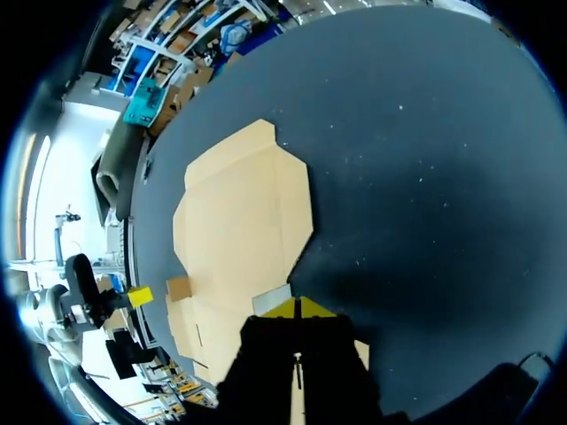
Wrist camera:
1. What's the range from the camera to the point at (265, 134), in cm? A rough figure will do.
19 centimeters or so.
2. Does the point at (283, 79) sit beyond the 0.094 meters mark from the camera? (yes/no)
Yes.
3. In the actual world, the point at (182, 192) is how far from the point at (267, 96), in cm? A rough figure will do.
Close to 21 centimeters.
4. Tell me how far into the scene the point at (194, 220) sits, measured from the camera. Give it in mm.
Somewhere near 248 millimeters.
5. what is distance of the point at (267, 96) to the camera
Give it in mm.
Roughly 195 millimeters from the viewpoint.
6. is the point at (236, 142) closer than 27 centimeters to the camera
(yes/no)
Yes.
